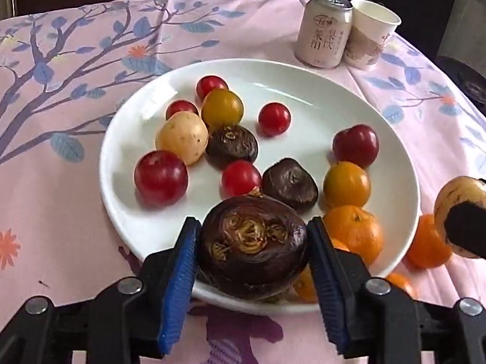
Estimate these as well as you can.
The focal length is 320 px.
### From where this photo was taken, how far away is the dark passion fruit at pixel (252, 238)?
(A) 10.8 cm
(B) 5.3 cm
(A) 10.8 cm

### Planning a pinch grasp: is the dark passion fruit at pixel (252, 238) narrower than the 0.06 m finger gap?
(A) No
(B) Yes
(B) Yes

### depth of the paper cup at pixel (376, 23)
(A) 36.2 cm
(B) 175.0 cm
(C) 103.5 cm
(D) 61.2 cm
(A) 36.2 cm

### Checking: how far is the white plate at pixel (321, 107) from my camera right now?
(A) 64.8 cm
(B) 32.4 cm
(B) 32.4 cm

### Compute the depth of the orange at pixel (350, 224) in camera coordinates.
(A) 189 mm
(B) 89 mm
(A) 189 mm

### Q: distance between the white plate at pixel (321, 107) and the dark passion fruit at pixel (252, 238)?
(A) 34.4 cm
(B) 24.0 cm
(B) 24.0 cm

